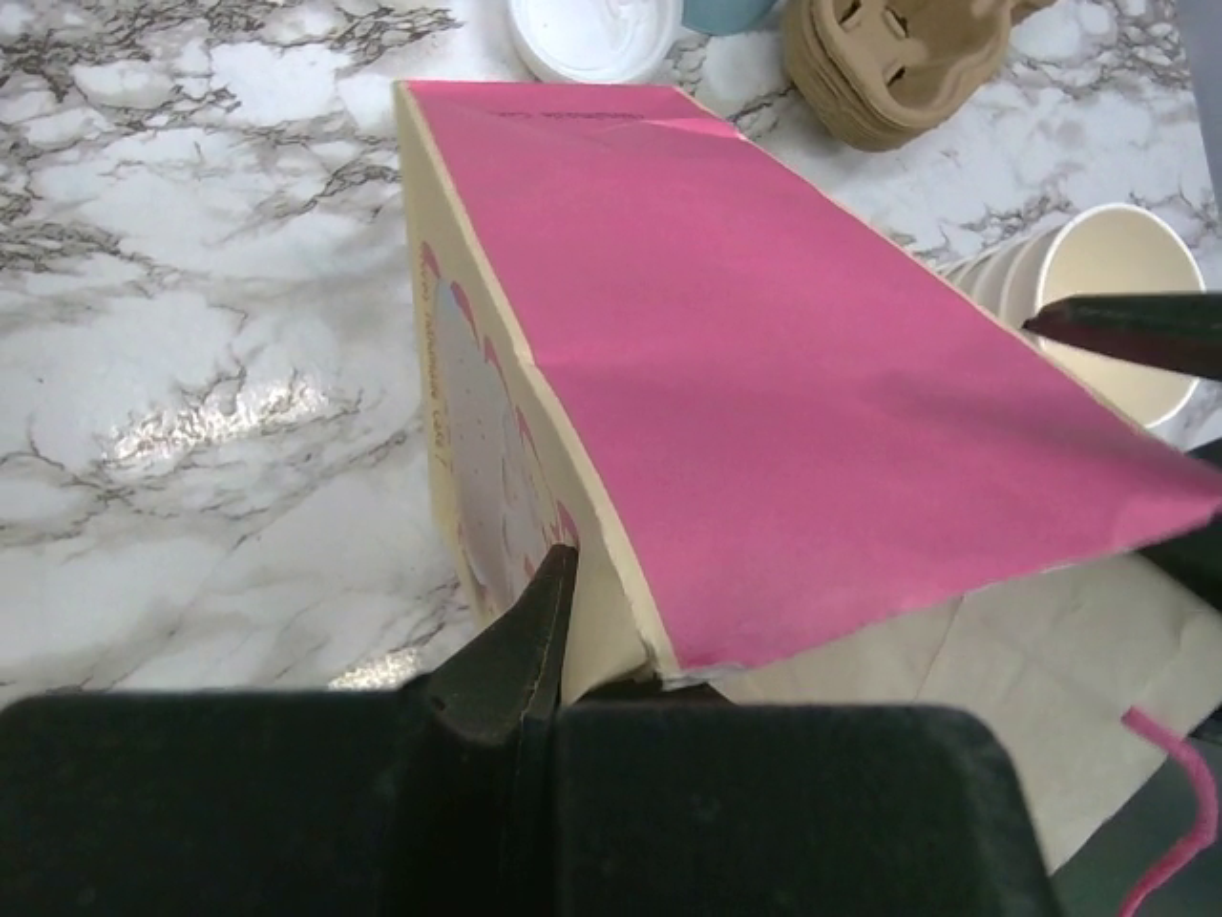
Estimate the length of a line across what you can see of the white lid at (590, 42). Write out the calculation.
Real size ≈ 8.4 cm
Opposite edges: (516, 42), (671, 42)
Size in pixels = 671 − 516 = 155 px
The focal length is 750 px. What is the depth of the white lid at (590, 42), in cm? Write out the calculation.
Depth = focal length × real size / size in pixels = 750 × 8.4 / 155 = 40.6 cm
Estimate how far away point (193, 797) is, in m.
0.031
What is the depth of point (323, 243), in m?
0.376
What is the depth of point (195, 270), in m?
0.358
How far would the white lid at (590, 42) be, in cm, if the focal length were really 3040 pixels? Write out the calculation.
Depth = focal length × real size / size in pixels = 3040 × 8.4 / 155 = 164.7 cm
